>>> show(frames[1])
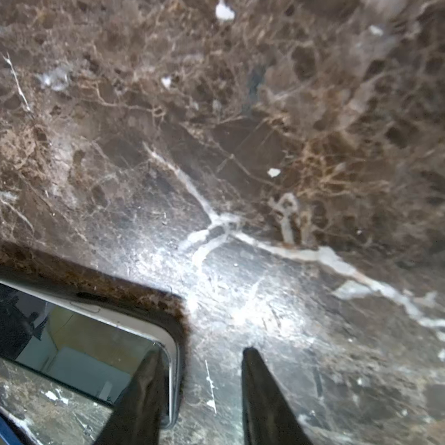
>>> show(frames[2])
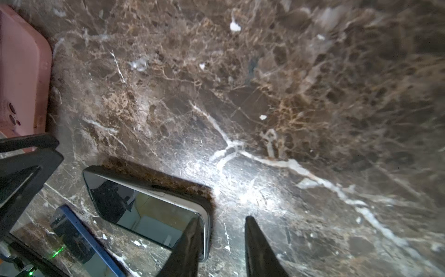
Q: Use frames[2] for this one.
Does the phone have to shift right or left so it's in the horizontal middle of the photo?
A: right
